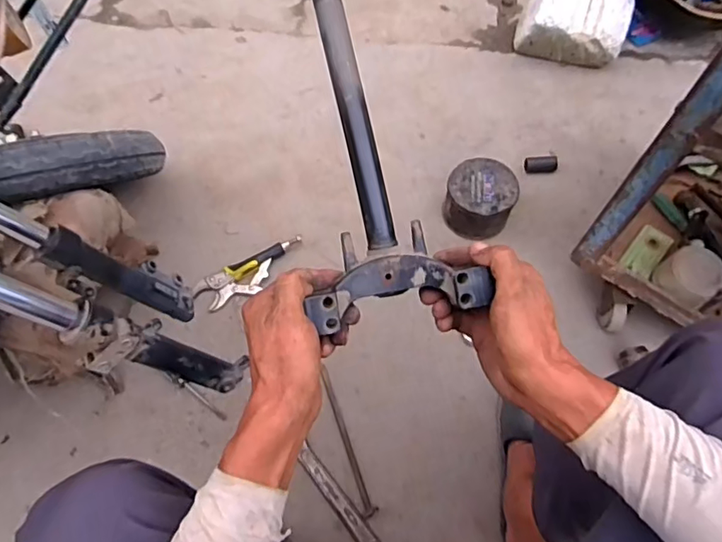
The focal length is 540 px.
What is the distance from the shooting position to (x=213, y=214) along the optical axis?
1.080 metres

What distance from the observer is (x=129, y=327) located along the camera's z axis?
0.501 metres

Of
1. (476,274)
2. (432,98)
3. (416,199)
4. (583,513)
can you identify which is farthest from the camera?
(432,98)

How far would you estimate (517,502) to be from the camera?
0.749 meters

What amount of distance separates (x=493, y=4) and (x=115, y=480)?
1.321 m

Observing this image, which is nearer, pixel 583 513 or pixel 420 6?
pixel 583 513

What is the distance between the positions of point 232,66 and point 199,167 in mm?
298

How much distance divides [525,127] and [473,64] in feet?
0.674

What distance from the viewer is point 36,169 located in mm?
772

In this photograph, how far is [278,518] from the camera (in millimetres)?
380

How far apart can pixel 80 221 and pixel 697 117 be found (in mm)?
816

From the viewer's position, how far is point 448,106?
116.7 cm

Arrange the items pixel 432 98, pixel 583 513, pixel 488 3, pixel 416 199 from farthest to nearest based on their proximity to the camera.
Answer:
pixel 488 3 > pixel 432 98 > pixel 416 199 > pixel 583 513

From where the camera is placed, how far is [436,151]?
1125 mm

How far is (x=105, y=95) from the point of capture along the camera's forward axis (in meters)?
1.249

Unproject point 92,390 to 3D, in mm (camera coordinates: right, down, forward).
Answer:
(-464, 206, 928)

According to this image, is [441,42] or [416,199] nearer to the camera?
[416,199]

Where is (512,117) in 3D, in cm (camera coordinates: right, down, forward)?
(32.0, -32.4, 113.7)

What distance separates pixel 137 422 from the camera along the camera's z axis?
2.984 ft

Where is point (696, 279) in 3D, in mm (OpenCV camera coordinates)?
(489, 12, 782)

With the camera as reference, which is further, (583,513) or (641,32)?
(641,32)

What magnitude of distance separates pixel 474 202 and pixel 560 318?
252 mm

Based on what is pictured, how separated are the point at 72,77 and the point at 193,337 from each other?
0.770 m
